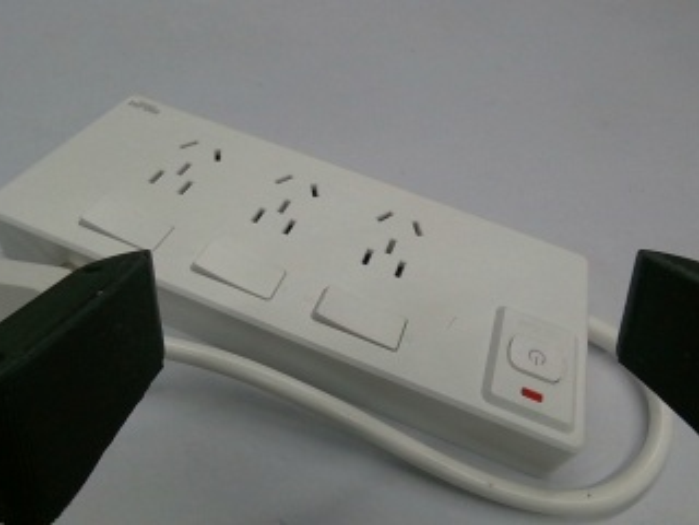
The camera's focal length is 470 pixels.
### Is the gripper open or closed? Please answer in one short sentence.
The gripper is open.

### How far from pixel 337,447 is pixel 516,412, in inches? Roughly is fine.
2 in

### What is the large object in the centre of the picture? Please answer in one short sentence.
It is a white power strip.

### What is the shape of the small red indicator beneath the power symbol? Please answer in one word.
Rectangular

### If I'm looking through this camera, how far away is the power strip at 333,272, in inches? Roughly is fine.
6 in

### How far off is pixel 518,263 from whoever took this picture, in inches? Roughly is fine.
7 in

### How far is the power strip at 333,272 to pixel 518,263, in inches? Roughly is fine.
3 in

